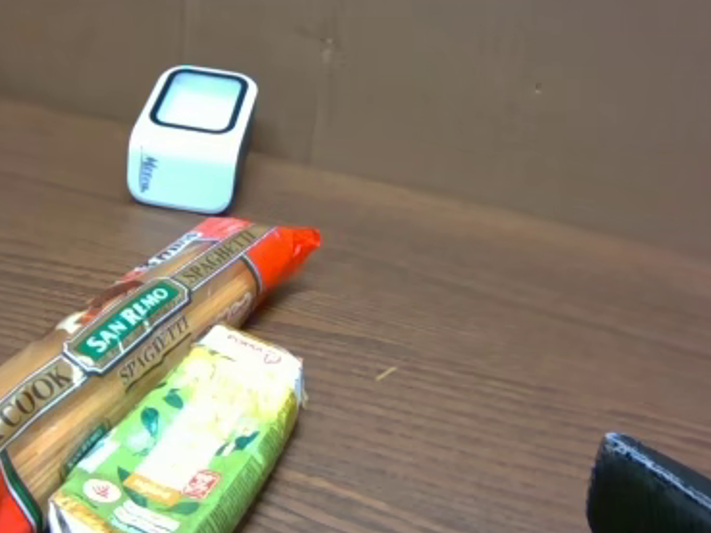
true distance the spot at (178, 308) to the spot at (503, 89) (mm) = 377
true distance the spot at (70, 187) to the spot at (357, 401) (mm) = 322
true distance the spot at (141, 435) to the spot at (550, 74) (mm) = 452
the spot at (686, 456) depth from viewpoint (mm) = 368
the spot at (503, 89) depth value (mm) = 564
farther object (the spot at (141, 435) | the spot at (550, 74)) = spot at (550, 74)
